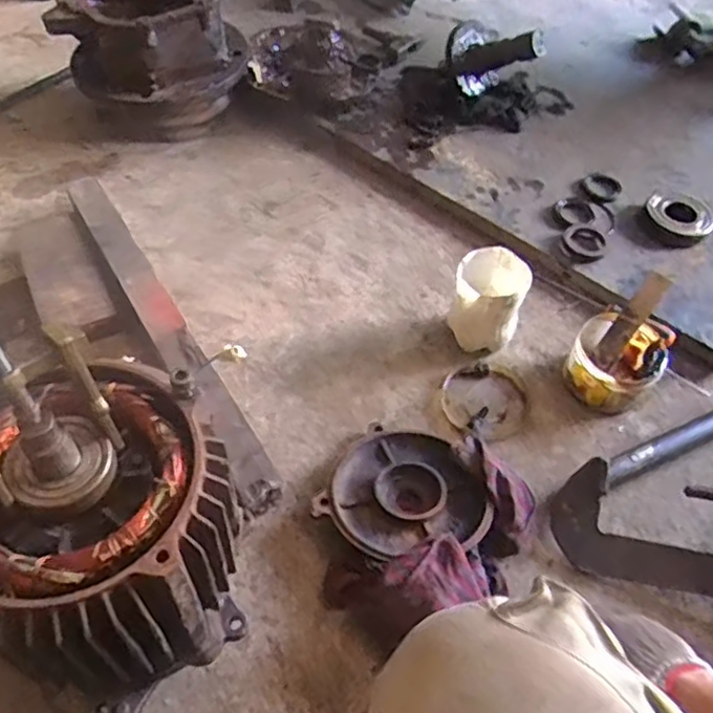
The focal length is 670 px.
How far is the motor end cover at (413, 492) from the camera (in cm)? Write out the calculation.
Edges: (311, 506), (492, 506)
True size ≈ 21.0 cm
Size in pixels = 492 - 311 = 181 px
Depth = focal length * true size / size in pixels = 670 * 21.0 / 181 = 77.7 cm
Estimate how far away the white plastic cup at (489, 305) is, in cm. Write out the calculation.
Edges: (489, 246), (489, 352)
True size ≈ 14.5 cm
Size in pixels = 352 - 246 = 106 px
Depth = focal length * true size / size in pixels = 670 * 14.5 / 106 = 91.7 cm
